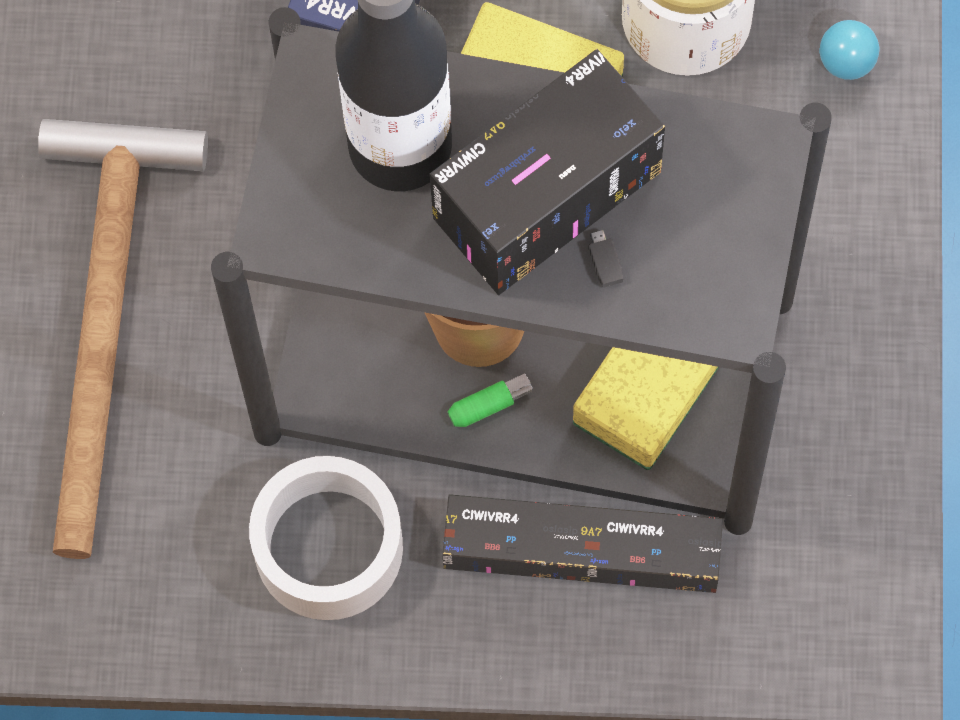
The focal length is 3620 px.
Estimate the camera's range to point <545, 464>.
Around 2.34 metres
Estimate the camera's range to the box at <582, 543>.
Around 2.31 metres
Estimate the camera's range to the sponge at <639, 402>.
Around 2.32 metres
Estimate the camera's range to the plug at <488, 401>.
Around 2.34 metres
